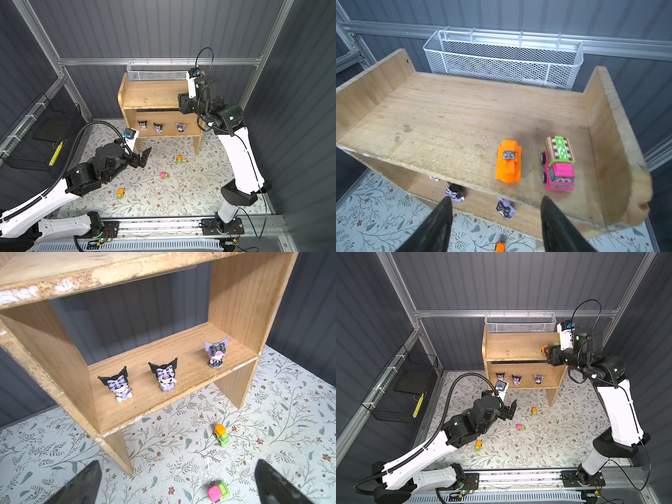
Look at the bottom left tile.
To be aimed dead at the pink-and-green car at pixel 218,492, I should move in my camera view down.
The along-axis distance from the fingertips to the pink-and-green car at pixel 218,492 works out to 14.5 centimeters.
Relative to the end effector, the pink-and-green car at pixel 218,492 falls on the right.
